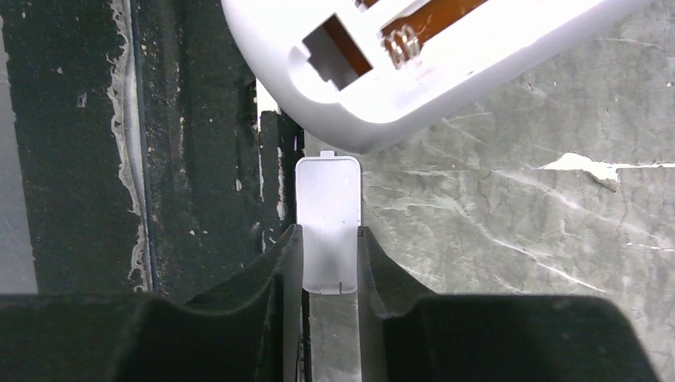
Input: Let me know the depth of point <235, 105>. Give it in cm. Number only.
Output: 14.9
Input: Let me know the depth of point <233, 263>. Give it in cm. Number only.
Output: 15.7
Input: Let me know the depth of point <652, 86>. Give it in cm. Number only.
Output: 14.1
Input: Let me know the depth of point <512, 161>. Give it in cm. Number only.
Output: 14.7
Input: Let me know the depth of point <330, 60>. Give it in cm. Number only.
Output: 5.7
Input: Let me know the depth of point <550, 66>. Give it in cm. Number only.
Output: 14.2
